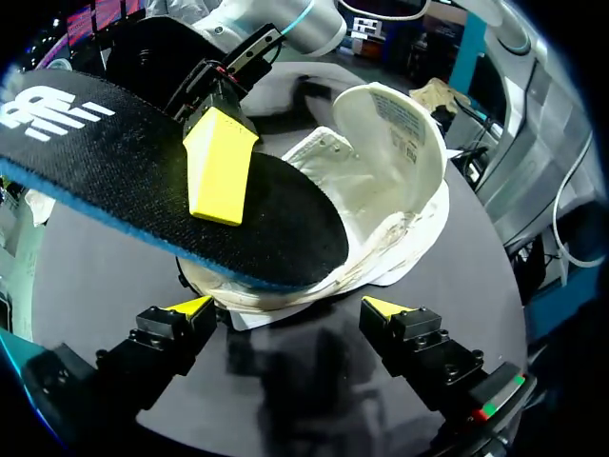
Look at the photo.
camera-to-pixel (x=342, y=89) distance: 0.45 m
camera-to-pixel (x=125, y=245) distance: 0.19 m
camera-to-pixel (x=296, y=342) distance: 0.16 m
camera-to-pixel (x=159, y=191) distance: 0.05 m
